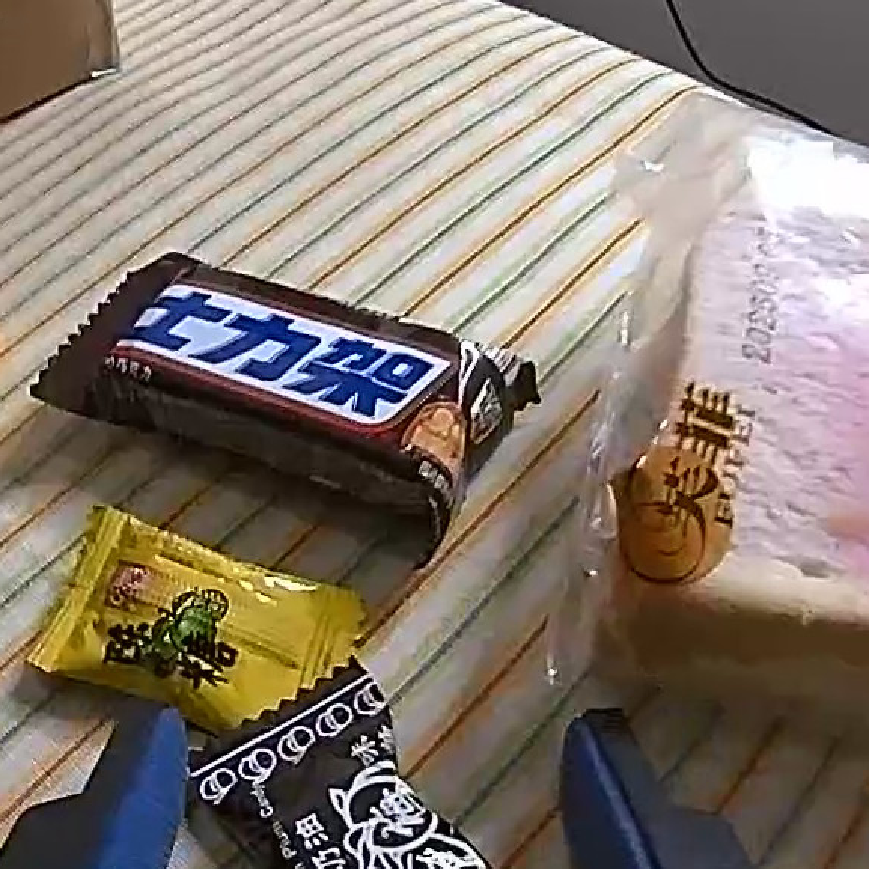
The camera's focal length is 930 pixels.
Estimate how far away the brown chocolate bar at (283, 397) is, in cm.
14.8
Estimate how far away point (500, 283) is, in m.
0.174
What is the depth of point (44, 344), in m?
0.174
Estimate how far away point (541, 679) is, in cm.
13.1
